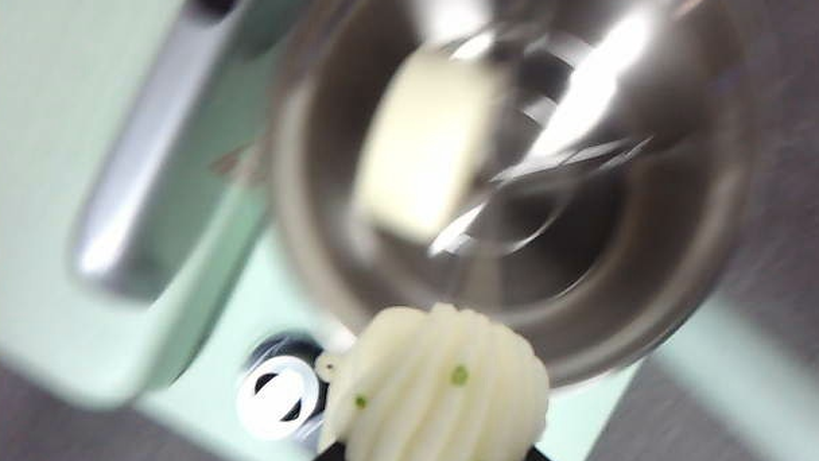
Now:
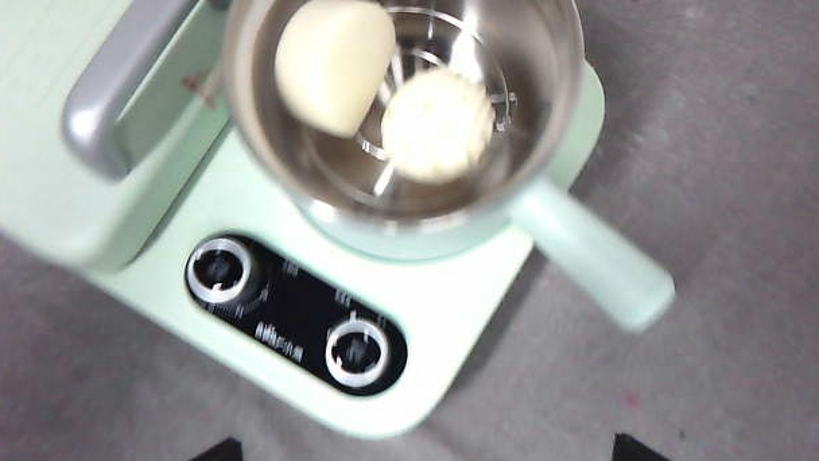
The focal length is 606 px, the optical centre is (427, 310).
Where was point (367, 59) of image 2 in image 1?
[451, 146]
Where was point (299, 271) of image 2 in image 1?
hidden
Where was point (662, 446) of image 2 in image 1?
out of view
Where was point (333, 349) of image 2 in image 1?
out of view
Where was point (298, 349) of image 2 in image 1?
out of view
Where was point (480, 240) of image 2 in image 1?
hidden
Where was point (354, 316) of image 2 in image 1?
hidden
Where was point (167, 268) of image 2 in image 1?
[220, 378]
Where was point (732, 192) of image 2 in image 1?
out of view
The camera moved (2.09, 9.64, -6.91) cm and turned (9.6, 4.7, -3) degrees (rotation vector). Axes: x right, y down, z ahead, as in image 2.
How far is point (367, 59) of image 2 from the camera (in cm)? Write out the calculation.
Same point in image 1: (451, 146)
Lens distortion: small
Corrected for the turn = (451, 146) rotated by (-9.6, -4.7, 3) degrees = (407, 251)
Shift in y = 251 − 59 = 192 px
Pixels from centre = 251 − 310 = -59 px
Depth = (focal length × move down − pixels from centre × move ahead) ÷ shift = (606 × 9.64 − (-59) × (-6.91)) ÷ 192 = (5841.84 − 407.69) ÷ 192 = 5434.15 ÷ 192 = 28.3 cm
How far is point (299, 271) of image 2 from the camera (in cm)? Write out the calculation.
Same point in image 1: hidden, so can't triangulate
Depth by eye ≈ 33.5 cm
